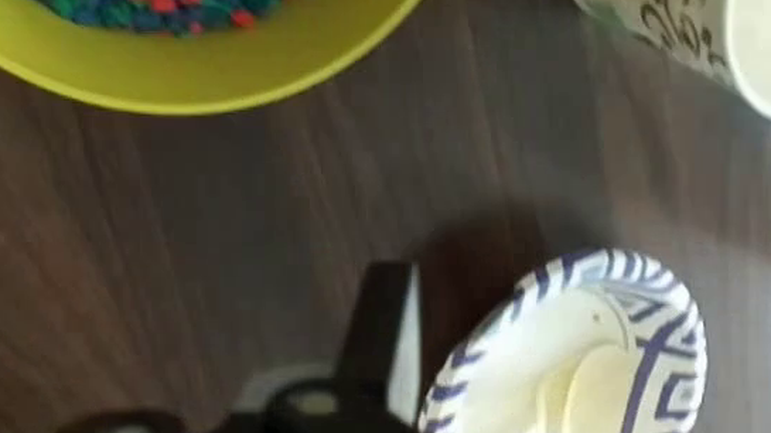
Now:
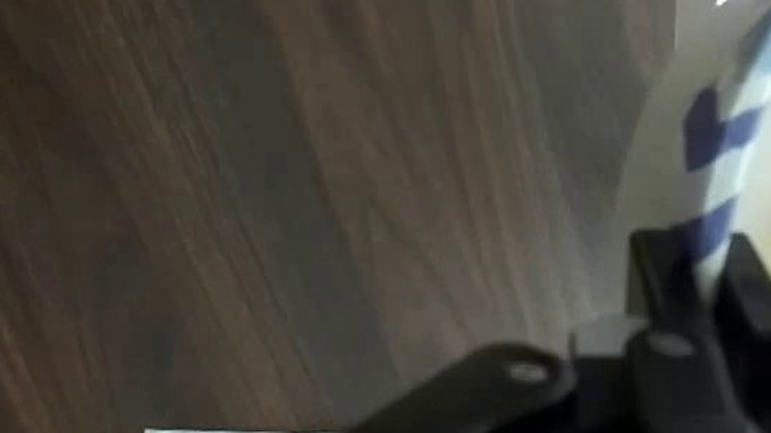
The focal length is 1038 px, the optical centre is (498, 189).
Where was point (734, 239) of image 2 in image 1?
moved
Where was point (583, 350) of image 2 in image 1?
on the gripper
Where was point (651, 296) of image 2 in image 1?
on the gripper
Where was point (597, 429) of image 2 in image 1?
on the gripper
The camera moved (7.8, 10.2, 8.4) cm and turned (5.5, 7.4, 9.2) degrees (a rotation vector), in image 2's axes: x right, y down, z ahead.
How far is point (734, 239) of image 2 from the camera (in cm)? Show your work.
Match in image 1: it moved, so can't triangulate
Depth ≈ 16.3 cm
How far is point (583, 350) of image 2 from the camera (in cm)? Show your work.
Match in image 1: it moves with the camera, so can't triangulate
Depth ≈ 13.7 cm
